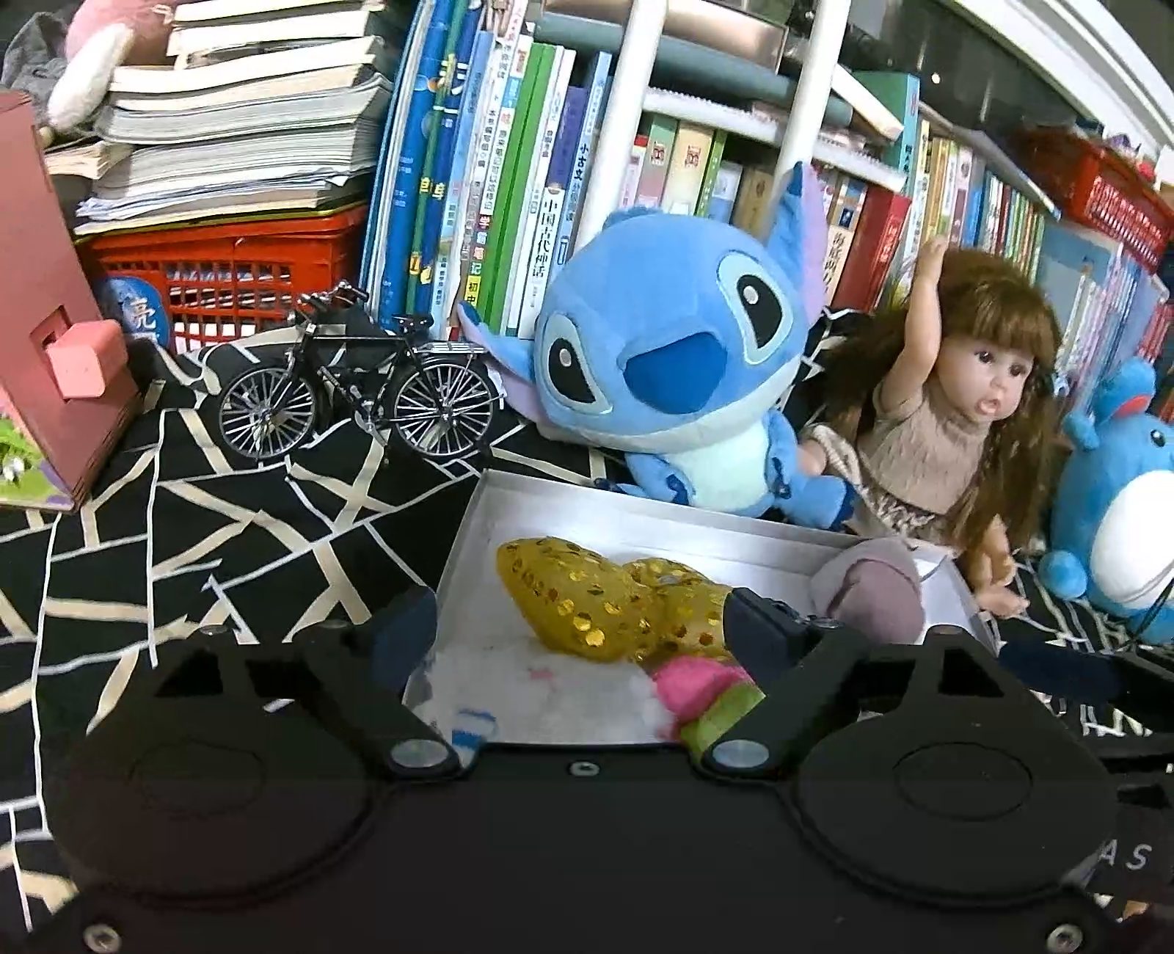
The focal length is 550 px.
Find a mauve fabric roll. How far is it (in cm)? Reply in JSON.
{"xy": [872, 594], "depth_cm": 24.0}
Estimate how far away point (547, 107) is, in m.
0.28
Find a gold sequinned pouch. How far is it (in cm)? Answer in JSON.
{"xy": [587, 594], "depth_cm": 18.4}
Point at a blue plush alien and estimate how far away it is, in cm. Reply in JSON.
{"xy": [661, 366], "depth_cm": 23.8}
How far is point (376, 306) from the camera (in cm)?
32.2
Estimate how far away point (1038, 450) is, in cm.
28.3
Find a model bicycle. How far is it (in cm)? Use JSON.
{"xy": [359, 390], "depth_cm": 31.2}
